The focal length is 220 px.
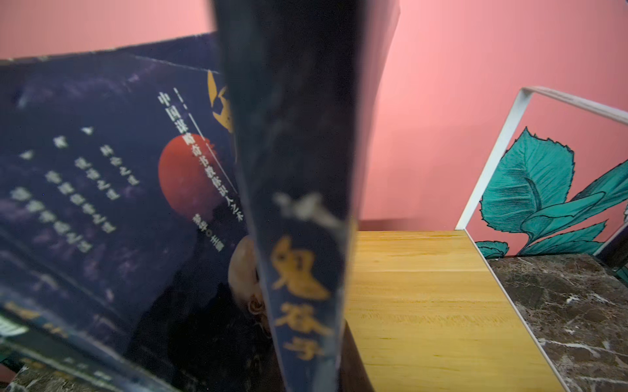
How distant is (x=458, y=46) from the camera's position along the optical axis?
282 millimetres

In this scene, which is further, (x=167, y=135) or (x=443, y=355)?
(x=443, y=355)

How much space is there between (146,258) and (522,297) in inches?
23.02

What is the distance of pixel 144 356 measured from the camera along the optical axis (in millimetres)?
73

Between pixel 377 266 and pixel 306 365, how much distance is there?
0.636 feet

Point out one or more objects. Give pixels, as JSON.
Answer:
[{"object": "held book", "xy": [298, 203]}]

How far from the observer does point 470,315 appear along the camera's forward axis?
0.641 ft

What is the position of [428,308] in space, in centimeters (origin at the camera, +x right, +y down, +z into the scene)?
(10.9, 9.1, 20.4)

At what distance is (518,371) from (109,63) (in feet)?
0.960

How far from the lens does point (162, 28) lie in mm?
268

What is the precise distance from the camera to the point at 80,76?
0.236 feet

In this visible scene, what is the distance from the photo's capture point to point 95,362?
0.071 metres

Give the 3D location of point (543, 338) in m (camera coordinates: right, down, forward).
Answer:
(0.383, 0.207, 0.360)

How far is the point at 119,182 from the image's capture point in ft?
0.256

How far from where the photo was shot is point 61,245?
0.062 metres

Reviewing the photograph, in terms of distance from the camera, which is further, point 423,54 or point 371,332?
point 423,54

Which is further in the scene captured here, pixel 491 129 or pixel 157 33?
pixel 491 129

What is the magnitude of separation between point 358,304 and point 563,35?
0.398 m
